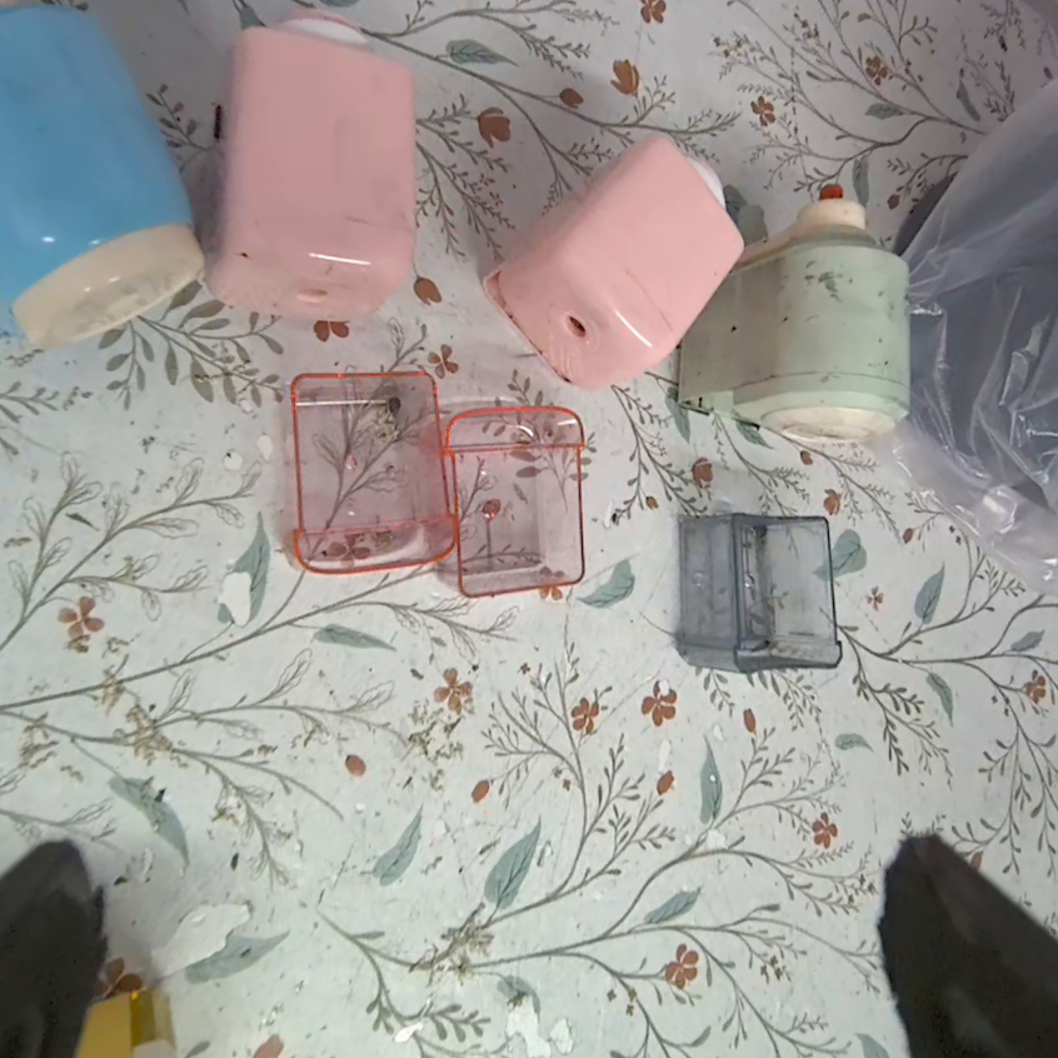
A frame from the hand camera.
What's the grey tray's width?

60 millimeters

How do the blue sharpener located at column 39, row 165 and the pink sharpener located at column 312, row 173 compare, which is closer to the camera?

the blue sharpener

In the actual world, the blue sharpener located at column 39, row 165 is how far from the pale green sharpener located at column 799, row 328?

239 millimeters

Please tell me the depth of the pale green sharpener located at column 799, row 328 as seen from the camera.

303 millimeters

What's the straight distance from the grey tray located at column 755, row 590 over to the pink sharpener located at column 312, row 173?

235 millimeters

